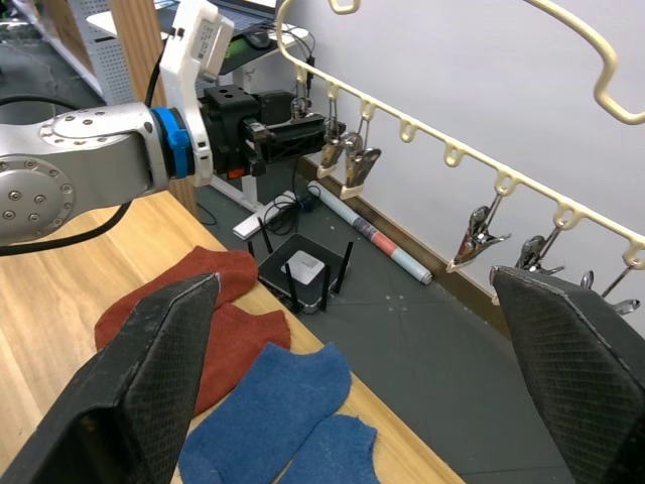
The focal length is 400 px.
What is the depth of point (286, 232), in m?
1.366
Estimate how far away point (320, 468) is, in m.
0.321
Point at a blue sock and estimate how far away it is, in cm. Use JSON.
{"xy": [245, 443], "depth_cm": 32.6}
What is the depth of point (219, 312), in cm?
42.6
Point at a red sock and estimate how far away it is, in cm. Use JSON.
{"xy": [236, 266], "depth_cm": 46.4}
